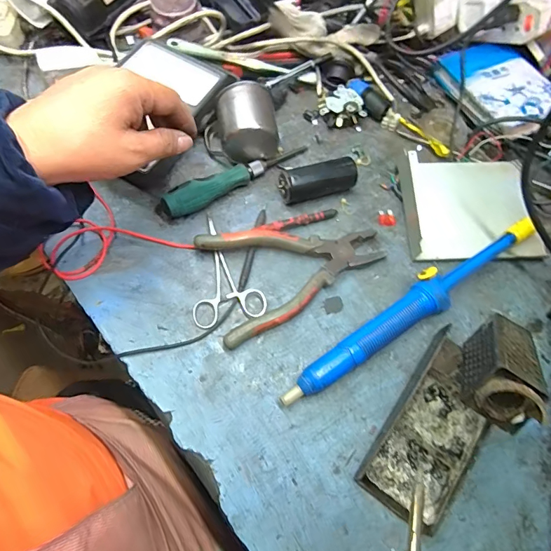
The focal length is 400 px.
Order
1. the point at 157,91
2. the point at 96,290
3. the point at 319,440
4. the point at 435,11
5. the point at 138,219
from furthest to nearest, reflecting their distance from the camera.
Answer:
1. the point at 435,11
2. the point at 138,219
3. the point at 96,290
4. the point at 319,440
5. the point at 157,91

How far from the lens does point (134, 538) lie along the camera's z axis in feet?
0.81

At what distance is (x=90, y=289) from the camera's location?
39.1cm

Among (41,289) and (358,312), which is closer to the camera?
(358,312)

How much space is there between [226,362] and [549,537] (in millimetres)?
304

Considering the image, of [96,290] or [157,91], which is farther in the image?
[96,290]

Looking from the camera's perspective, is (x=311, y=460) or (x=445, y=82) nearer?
(x=311, y=460)

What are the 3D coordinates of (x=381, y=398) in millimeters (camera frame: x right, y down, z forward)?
(97, 113, 368)

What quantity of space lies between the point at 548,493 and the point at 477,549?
0.08m

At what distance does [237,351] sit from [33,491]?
0.646 feet

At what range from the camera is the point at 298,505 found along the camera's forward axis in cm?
32.5

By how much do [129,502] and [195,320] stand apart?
16.6 centimetres

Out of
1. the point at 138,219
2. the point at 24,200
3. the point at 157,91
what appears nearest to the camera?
the point at 24,200

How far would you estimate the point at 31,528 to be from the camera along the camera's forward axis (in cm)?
19.0

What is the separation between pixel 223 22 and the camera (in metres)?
0.53

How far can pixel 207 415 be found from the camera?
0.35 meters

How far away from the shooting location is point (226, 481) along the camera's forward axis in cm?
32.6

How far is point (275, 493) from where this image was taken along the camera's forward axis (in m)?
0.33

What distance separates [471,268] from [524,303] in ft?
0.25

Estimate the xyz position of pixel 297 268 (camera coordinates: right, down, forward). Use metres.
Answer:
(0.023, -0.007, 0.418)

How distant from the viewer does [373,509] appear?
0.33 metres

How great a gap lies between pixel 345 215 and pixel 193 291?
19.0cm

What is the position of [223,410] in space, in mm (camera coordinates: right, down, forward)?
(-46, 118, 351)
